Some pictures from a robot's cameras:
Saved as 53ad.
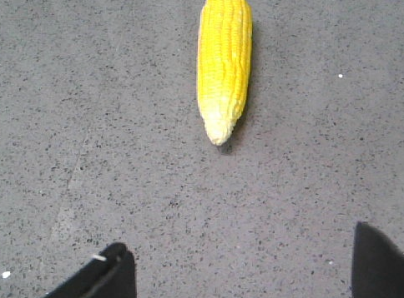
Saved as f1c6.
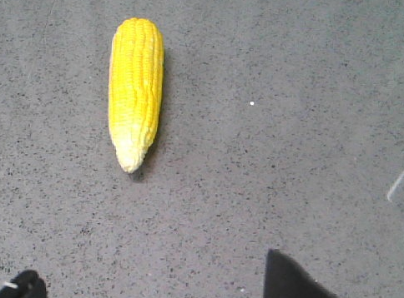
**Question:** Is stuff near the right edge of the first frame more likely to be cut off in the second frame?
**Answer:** no

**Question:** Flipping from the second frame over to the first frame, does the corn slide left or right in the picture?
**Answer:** right

